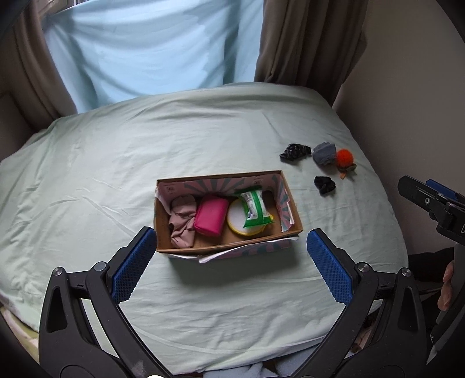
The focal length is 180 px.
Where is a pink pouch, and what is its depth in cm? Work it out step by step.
Pixel: (211, 218)
Edge pixels: (206, 236), (215, 196)
Size in the image = sqrt((215 - 206)**2 + (236 - 196)**2) = 41 px
True size ~ 10.2 cm
Distance = focal length * true size / size in the image = 180 * 10.2 / 41 = 44.8 cm
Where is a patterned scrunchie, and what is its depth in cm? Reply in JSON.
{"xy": [293, 151], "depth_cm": 54.9}
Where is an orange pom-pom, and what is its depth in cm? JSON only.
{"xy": [344, 158], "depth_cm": 53.0}
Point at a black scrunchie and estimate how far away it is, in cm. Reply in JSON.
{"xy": [325, 185], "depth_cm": 50.2}
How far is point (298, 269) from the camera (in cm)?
38.6
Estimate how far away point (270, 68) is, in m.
0.732
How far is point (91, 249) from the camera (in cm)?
35.4
